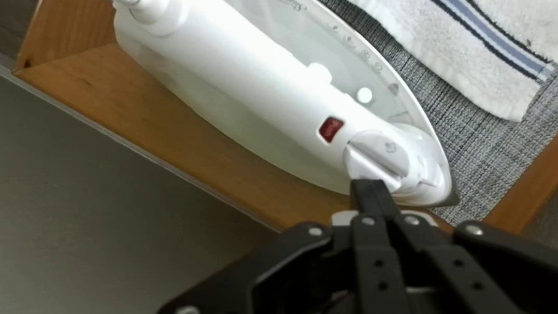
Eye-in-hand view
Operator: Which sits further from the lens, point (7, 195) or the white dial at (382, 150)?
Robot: point (7, 195)
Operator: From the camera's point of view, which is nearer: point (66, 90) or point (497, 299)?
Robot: point (497, 299)
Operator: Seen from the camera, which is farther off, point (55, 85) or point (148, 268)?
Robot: point (148, 268)
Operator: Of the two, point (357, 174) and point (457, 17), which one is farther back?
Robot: point (457, 17)
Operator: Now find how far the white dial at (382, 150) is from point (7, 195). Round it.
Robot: approx. 58 centimetres
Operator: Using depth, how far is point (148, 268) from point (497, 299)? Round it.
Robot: approx. 56 centimetres
